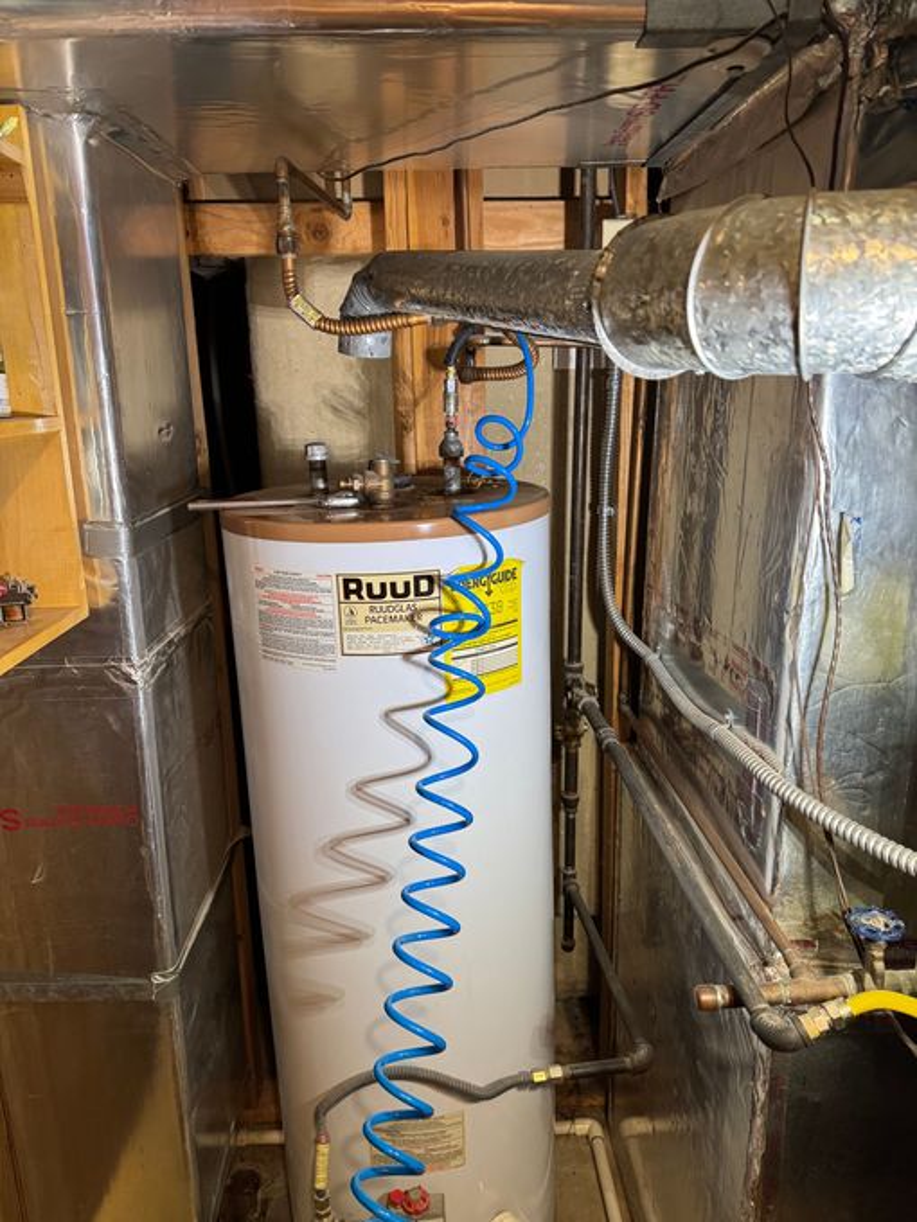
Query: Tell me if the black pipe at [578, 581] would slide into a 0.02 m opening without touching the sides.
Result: Nope
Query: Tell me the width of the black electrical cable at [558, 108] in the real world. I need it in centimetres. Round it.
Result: About 1 cm
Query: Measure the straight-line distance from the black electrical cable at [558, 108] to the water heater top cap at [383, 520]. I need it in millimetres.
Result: About 637 mm
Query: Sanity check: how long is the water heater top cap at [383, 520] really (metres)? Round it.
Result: About 0.46 m
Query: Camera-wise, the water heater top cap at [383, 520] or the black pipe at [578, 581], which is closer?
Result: The water heater top cap
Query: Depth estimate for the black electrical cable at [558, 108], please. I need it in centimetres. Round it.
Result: About 165 cm
